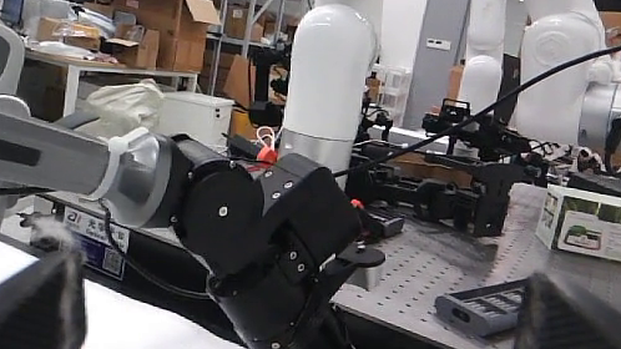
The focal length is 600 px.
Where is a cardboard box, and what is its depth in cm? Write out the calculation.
Position in the image: (589, 223)
Endpoints: (588, 255), (600, 195)
Apparent size = √((600 − 588)² + (255 − 195)²) = 61 px
True size ≈ 10.3 cm
Distance = focal length × true size ÷ apparent size = 600 × 10.3 ÷ 61 = 101.3 cm
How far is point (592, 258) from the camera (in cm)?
102.0
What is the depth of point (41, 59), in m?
3.498
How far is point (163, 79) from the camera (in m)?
4.177
